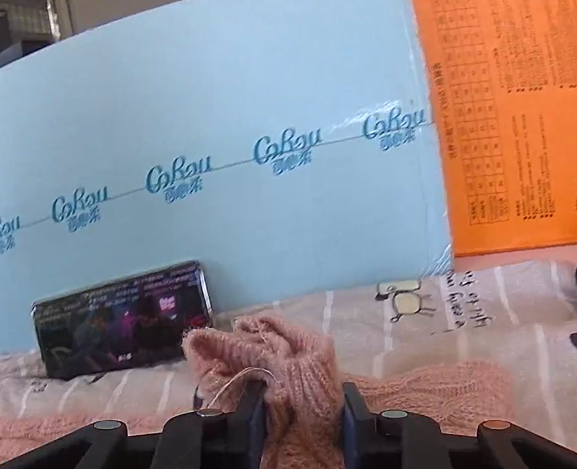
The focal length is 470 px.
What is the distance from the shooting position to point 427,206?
380mm

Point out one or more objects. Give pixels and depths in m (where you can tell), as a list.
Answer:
- light blue box (189, 115): 0.346 m
- loose thread (255, 369)
- sweater (289, 366)
- orange sheet (515, 109): 0.388 m
- phone (123, 319): 0.359 m

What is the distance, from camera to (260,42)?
33.7cm

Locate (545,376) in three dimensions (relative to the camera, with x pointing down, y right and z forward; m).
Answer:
(0.071, 0.135, 0.210)

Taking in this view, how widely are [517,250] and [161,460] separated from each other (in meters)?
0.431

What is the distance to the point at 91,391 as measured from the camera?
30.0cm

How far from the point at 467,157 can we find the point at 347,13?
0.175m

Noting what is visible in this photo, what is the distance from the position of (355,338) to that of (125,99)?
248mm

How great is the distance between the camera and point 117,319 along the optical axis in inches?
14.15

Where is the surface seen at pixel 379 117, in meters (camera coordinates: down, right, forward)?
(-0.093, 0.071, 0.358)

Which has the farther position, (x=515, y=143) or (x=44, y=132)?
(x=515, y=143)

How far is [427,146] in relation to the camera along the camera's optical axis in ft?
1.203

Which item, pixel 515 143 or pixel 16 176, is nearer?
pixel 16 176

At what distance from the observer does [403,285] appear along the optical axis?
14.45 inches

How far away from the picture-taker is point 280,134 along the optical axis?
0.355 m

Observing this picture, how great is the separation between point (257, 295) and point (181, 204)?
0.317 ft

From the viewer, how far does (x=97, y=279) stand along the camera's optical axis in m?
0.369

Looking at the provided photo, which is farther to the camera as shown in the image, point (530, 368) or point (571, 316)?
point (571, 316)
